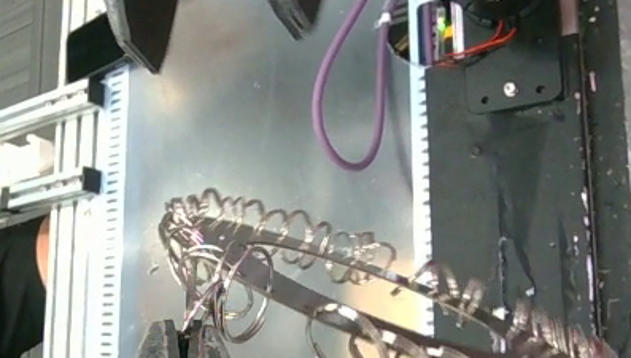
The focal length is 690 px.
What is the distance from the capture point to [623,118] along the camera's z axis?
1.812 feet

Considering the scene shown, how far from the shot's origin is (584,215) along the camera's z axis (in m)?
0.533

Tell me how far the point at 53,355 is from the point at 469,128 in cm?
53.1

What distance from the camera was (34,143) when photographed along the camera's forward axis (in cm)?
84.8

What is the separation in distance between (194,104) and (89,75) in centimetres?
16.3

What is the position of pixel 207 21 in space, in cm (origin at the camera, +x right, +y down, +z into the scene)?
(-12.0, -17.1, 75.9)

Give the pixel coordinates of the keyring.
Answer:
(414, 333)

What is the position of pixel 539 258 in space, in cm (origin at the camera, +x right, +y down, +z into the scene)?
(16.3, 6.1, 53.9)

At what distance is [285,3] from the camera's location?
0.459 ft

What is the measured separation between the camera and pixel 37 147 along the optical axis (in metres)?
0.846

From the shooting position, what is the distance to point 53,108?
82.3 centimetres

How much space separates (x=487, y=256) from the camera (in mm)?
556

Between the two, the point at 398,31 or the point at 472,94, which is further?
the point at 398,31

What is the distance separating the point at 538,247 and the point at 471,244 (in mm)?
48

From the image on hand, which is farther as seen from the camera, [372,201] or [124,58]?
[124,58]

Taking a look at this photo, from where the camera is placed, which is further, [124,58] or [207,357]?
[124,58]

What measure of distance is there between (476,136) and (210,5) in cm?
33.9

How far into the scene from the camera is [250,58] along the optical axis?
2.355 ft
